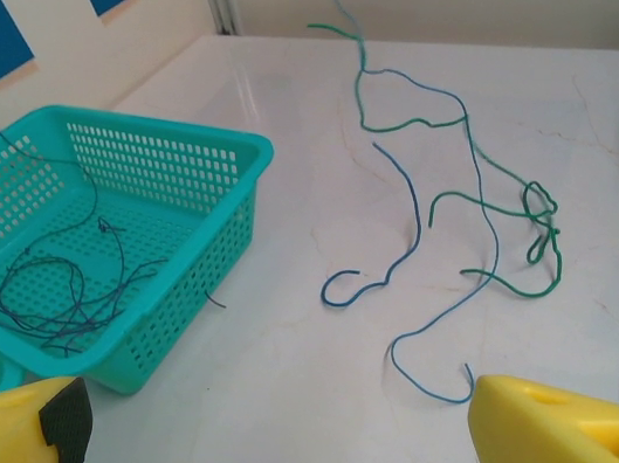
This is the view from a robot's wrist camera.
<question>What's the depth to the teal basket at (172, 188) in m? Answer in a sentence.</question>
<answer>Its depth is about 0.505 meters.</answer>
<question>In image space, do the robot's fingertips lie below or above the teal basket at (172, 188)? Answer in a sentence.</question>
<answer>The robot's fingertips appear below the teal basket at (172, 188) in the frame.</answer>
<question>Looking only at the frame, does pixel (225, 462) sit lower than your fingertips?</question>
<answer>Yes.</answer>
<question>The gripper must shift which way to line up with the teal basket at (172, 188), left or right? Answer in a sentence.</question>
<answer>The answer is left.</answer>
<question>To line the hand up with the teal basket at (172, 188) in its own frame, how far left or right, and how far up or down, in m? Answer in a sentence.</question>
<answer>Shift 0.112 meters left and 0.107 meters down.</answer>
